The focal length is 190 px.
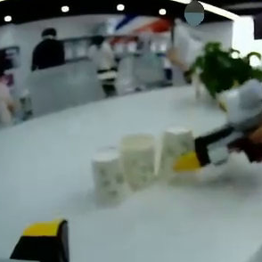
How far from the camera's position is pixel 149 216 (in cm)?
27.3

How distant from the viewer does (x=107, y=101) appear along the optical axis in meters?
1.089

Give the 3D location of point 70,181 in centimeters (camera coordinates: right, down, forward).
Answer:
(-13.3, 10.5, 38.7)

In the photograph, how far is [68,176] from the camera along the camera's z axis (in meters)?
0.404

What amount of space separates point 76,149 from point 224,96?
0.415 meters

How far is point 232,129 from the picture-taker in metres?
0.316

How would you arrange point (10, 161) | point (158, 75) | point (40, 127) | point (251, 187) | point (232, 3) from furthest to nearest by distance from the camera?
point (232, 3) → point (158, 75) → point (40, 127) → point (10, 161) → point (251, 187)

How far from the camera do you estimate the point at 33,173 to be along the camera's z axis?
16.96 inches

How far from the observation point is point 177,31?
1.431m

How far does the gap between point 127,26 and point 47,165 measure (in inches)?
214.36

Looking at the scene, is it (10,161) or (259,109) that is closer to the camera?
(259,109)

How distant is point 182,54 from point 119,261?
153.5 centimetres

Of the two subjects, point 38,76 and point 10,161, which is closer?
point 10,161

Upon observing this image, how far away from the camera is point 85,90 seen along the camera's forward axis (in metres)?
1.124

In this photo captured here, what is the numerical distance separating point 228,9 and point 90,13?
3868 mm

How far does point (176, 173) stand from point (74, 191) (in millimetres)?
205

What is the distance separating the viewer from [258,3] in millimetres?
3133

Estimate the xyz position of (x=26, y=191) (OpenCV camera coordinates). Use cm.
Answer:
(-24.0, 12.6, 36.4)

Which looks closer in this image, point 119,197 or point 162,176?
point 119,197

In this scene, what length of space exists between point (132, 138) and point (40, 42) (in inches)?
93.09

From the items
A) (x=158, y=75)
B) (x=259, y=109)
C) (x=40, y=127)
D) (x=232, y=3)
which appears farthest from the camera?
(x=232, y=3)

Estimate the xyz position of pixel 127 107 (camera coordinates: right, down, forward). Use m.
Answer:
(-0.021, -0.114, 0.922)

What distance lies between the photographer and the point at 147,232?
0.797ft
